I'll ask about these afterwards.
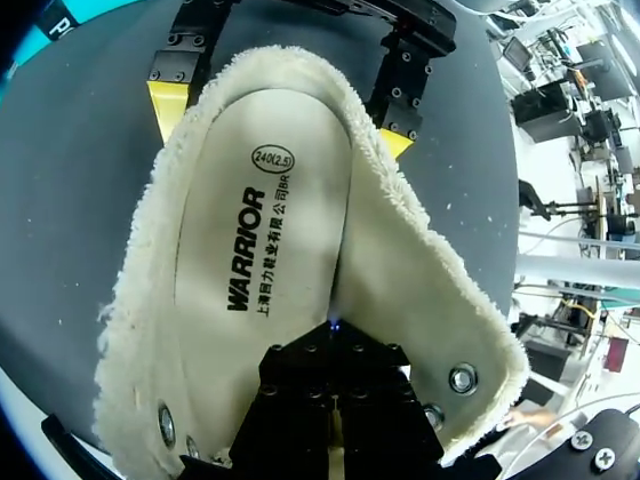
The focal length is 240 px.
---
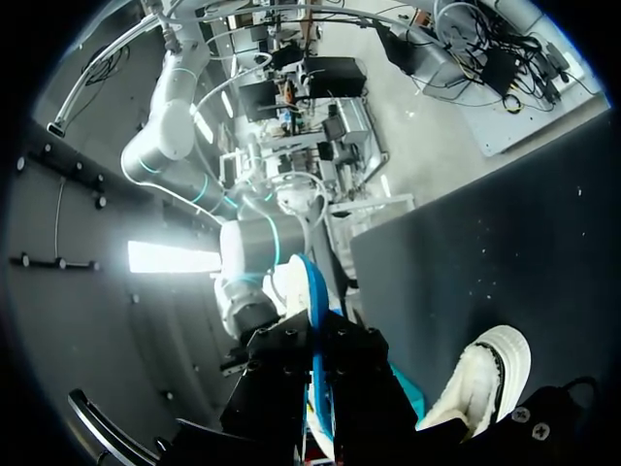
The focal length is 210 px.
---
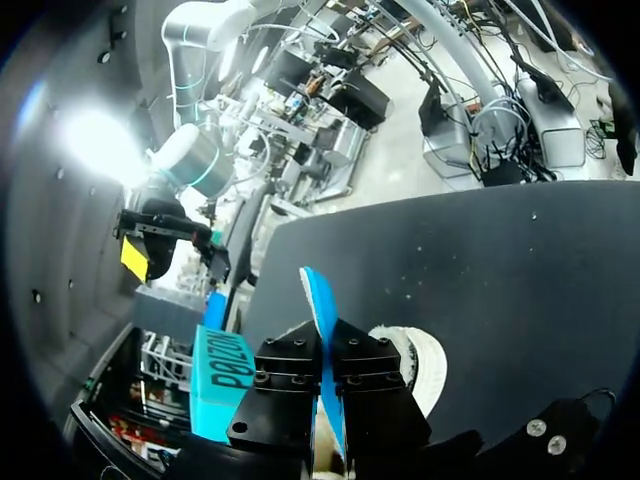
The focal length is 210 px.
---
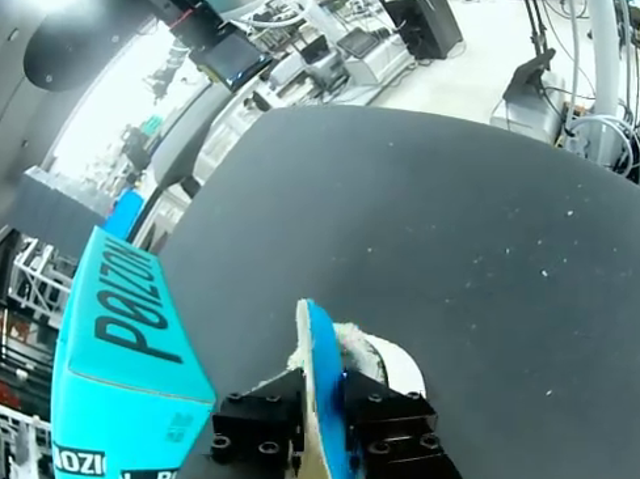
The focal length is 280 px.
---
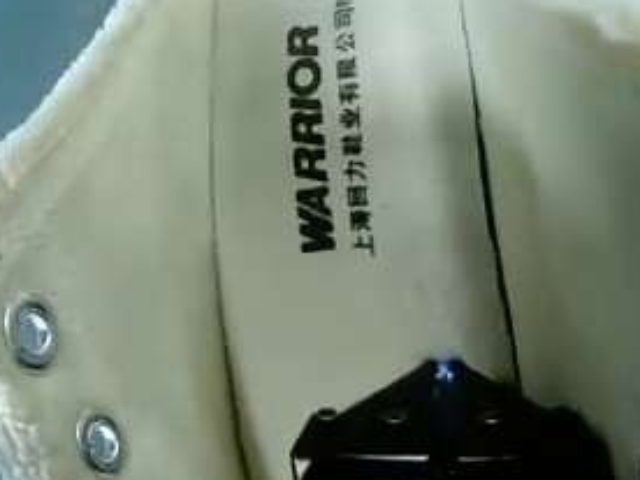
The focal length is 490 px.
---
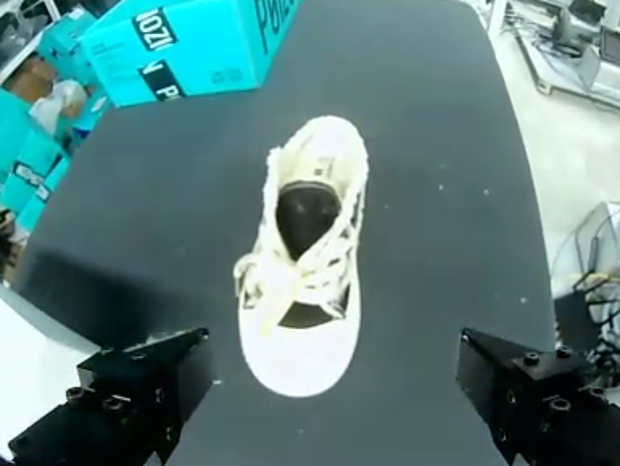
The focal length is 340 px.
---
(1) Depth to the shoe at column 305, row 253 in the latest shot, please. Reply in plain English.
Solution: The camera is 23.3 centimeters from the shoe at column 305, row 253 in the latest shot.
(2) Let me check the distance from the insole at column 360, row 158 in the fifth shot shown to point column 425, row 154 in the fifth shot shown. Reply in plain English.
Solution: roughly 1.4 centimeters
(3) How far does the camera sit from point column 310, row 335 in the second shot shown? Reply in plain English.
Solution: Roughly 9.3 centimeters from the viewpoint.
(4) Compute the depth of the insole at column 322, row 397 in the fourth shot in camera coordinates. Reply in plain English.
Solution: The insole at column 322, row 397 in the fourth shot sits about 8.7 centimeters away.
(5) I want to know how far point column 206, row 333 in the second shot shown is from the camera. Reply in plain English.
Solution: Its depth is about 334.1 centimeters.
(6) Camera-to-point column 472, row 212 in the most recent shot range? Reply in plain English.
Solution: About 32.3 centimeters from the camera.
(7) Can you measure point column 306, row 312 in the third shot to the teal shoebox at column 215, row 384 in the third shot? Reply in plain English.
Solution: Somewhere around 22.1 centimeters.
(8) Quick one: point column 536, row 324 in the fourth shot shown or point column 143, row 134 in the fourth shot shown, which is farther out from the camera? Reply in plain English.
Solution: Point column 143, row 134 in the fourth shot shown is farther.
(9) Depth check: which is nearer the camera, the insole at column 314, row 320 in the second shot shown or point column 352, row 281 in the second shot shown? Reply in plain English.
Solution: The insole at column 314, row 320 in the second shot shown is nearer.
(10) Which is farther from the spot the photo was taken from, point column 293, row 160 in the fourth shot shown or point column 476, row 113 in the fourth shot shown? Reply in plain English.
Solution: Probably point column 476, row 113 in the fourth shot shown.
